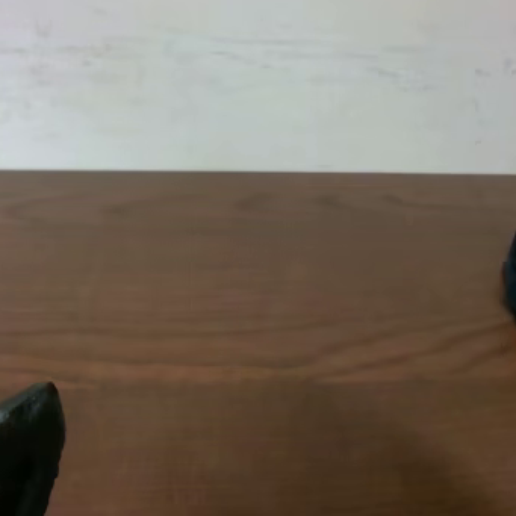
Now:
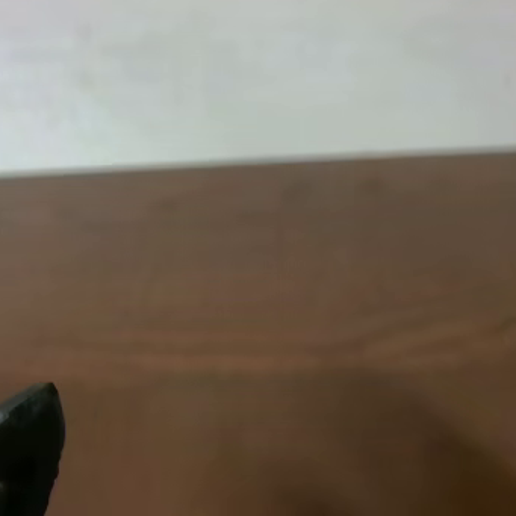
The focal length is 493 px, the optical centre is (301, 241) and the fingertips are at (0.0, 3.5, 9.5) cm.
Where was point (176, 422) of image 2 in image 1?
[121, 433]
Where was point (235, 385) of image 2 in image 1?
[183, 395]
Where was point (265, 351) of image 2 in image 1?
[215, 362]
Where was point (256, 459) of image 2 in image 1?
[203, 472]
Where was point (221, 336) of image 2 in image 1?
[170, 345]
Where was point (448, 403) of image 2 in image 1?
[395, 418]
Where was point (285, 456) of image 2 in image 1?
[232, 470]
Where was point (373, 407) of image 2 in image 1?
[322, 421]
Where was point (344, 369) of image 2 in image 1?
[294, 382]
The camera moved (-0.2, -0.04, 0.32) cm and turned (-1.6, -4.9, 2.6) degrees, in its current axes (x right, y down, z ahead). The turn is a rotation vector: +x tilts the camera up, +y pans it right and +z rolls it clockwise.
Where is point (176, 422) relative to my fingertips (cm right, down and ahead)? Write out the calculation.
Same point in image 1: (121, 433)
Lens distortion: small
With the camera's turn undone = (121, 433) rotated by (1.6, 4.9, -2.6) degrees = (177, 419)
Parallax in y = 419 - 422 = -3 px, too small to triangulate
Depth by eye ≈ 29.5 cm
Right of the camera = (x - centre x) × depth / focal length = (176 - 301) × 29.5 / 493 = -7.5 cm
Down from the camera = (y - centre y) × depth / focal length = (422 - 241) × 29.5 / 493 = 10.8 cm
From the fingertips = (right, down, depth) - fingertips = (-7.5, 10.8, 29.5) - (0.0, 3.5, 9.5) = (-7.5, 7.3, 20.0) cm
Is that point where the fingertips would close? no
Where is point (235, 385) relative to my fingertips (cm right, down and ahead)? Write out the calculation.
Same point in image 1: (183, 395)
Lens distortion: small
With the camera's turn undone = (183, 395) rotated by (1.6, 4.9, -2.6) degrees = (234, 382)
Parallax in y = 382 - 385 = -3 px, too small to triangulate
Depth by eye ≈ 31.8 cm
Right of the camera = (x - centre x) × depth / focal length = (235 - 301) × 31.8 / 493 = -4.3 cm
Down from the camera = (y - centre y) × depth / focal length = (385 - 241) × 31.8 / 493 = 9.3 cm
From the fingertips = (right, down, depth) - fingertips = (-4.3, 9.3, 31.8) - (0.0, 3.5, 9.5) = (-4.3, 5.8, 22.3) cm
Is that point where the fingertips would close? no
